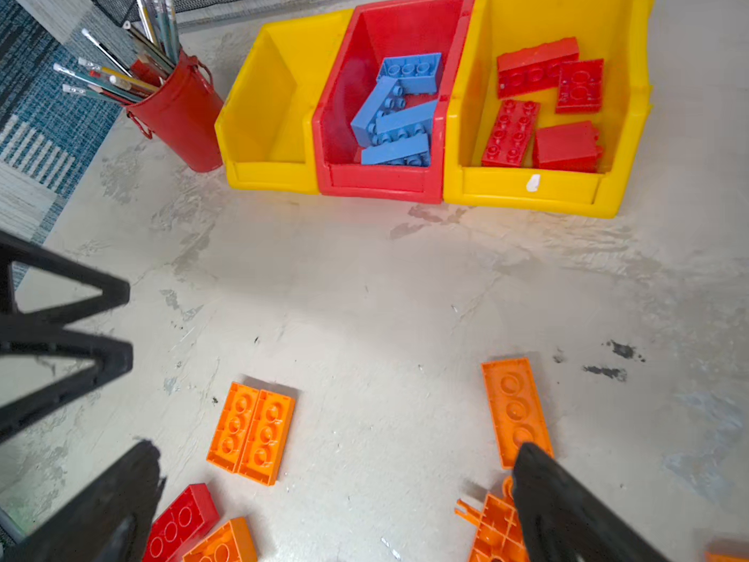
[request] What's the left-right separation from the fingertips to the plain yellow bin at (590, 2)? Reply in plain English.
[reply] Looks like 0.210 meters right.
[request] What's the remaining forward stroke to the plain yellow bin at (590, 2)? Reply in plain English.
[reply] Looks like 0.286 meters.
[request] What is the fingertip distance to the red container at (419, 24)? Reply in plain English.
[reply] My estimate: 0.388 meters.
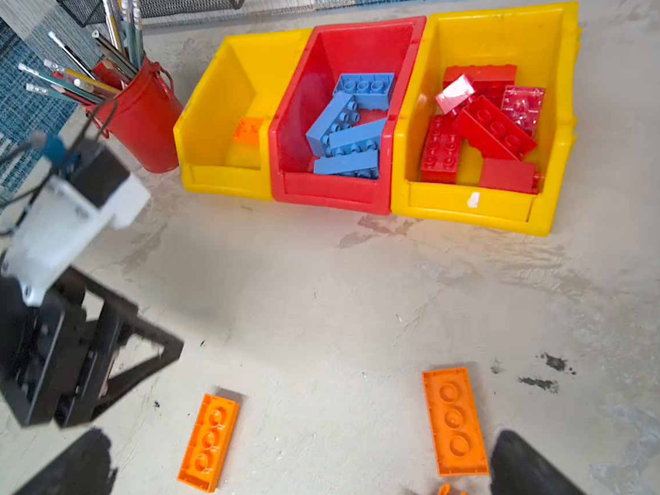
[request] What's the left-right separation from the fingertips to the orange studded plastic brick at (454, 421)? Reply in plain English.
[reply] Looks like 0.110 meters right.
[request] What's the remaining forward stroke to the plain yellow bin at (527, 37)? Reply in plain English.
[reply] Looks like 0.319 meters.
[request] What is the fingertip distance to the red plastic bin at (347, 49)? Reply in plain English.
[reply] My estimate: 0.409 meters.
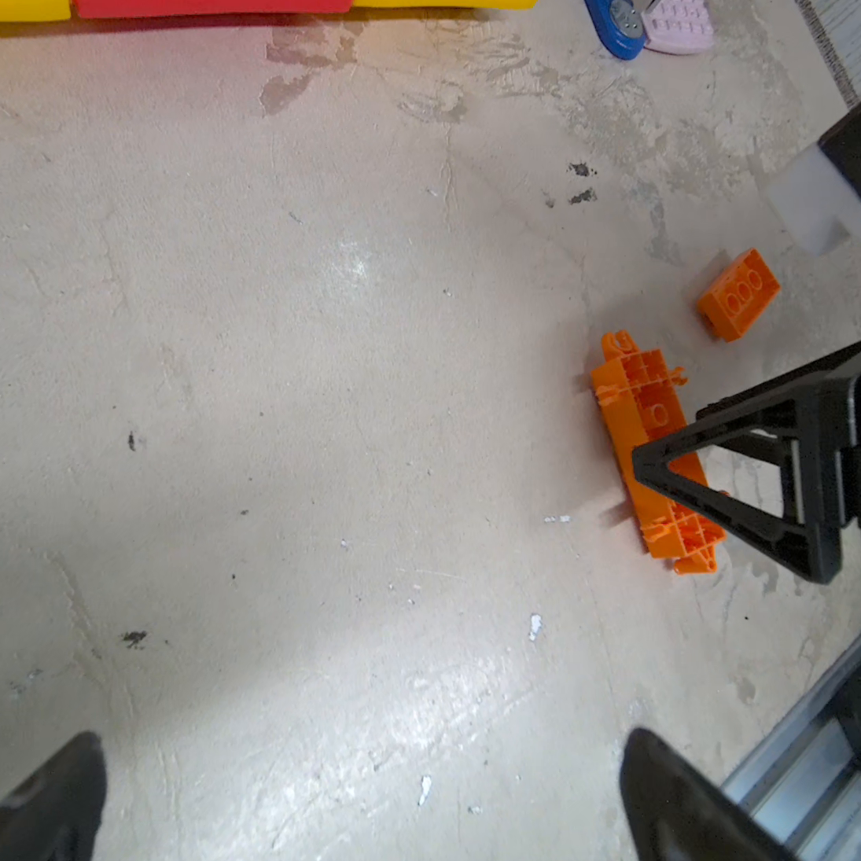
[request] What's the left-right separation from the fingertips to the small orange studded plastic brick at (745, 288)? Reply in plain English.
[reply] Looks like 0.247 meters right.
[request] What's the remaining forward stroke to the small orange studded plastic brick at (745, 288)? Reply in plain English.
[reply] Looks like 0.276 meters.
